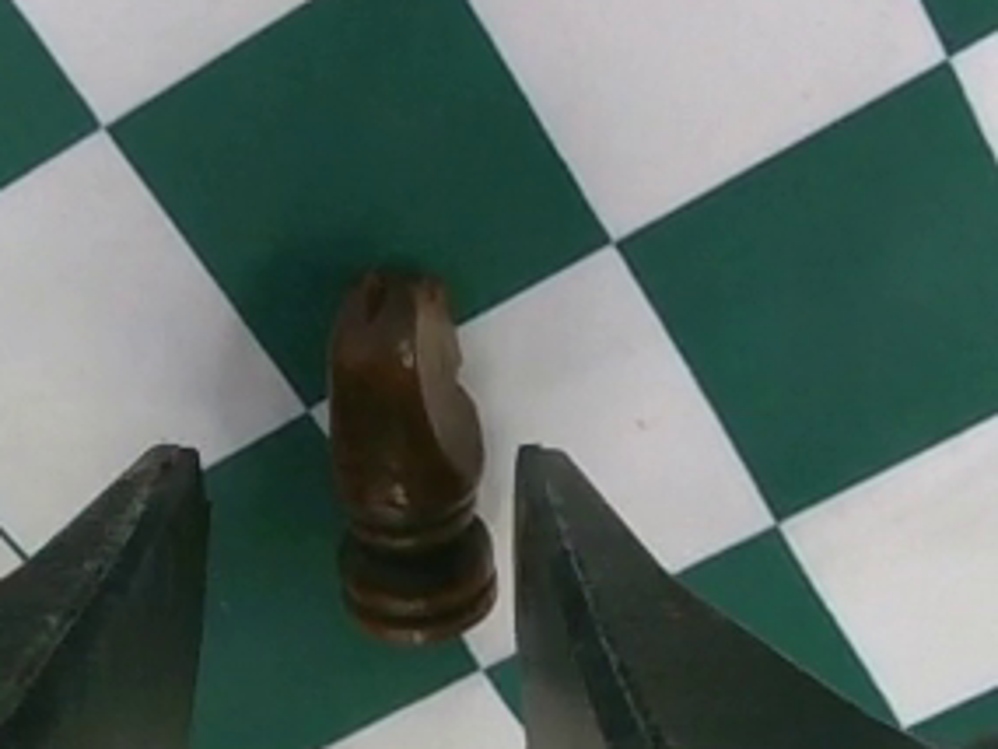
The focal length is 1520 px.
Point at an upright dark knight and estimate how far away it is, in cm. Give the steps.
Position in the image: (407, 432)
Opposite edges: (392, 266), (423, 643)
Apparent size = sqrt((423 - 392)**2 + (643 - 266)**2) = 378 px
Actual size ~ 3.8 cm
Distance from the camera = focal length * actual size / apparent size = 1520 * 3.8 / 378 = 15.3 cm
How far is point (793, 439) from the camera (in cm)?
16.4
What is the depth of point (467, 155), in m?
0.15
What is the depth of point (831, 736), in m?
0.08
